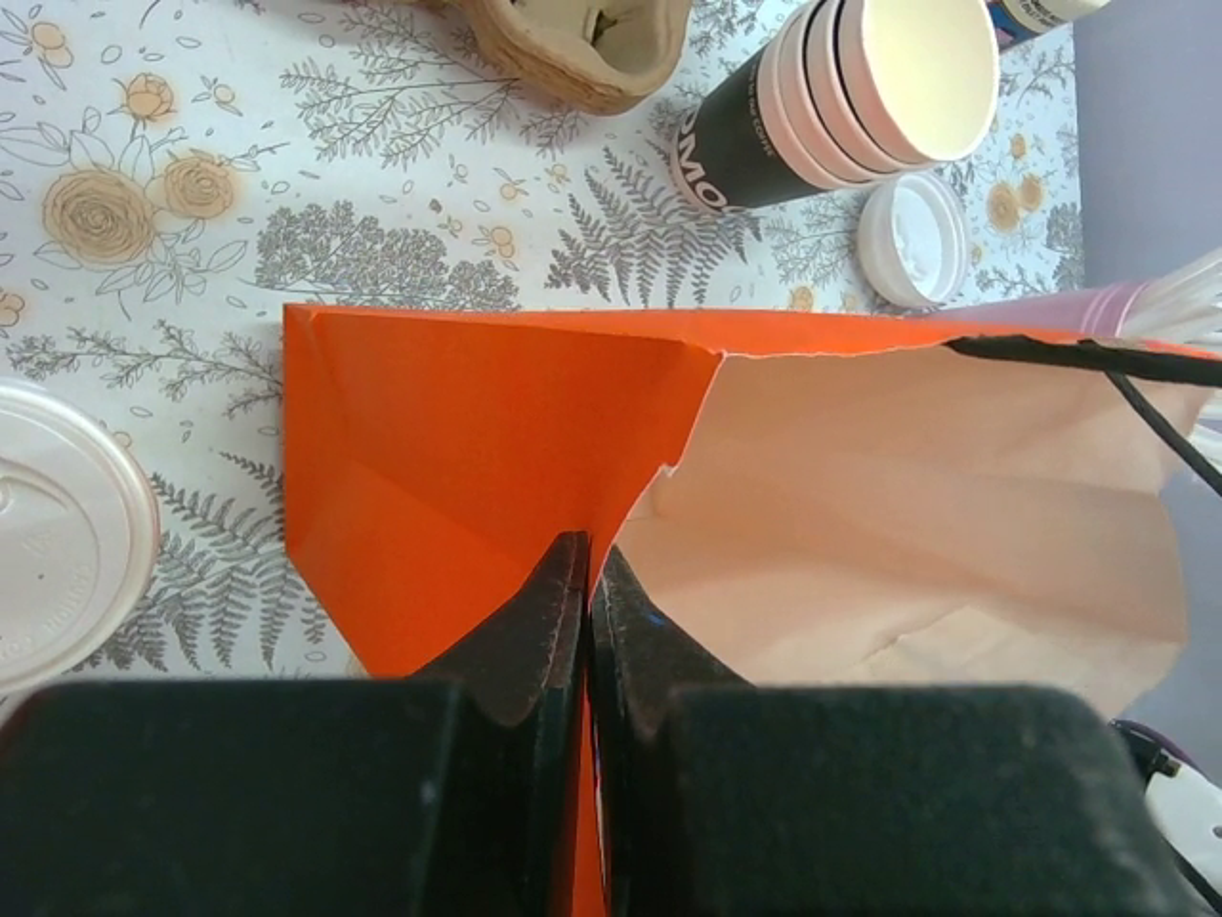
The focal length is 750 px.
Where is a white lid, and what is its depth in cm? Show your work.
Location: (79, 505)
Endpoints: (79, 411), (79, 661)
Span in the image = 661 − 411 = 250 px
Actual span ≈ 7.3 cm
Distance from the camera = focal length × actual span ÷ span in the image = 750 × 7.3 ÷ 250 = 21.9 cm
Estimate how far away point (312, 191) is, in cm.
34.7
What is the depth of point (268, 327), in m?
0.341
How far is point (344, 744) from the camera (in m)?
0.031
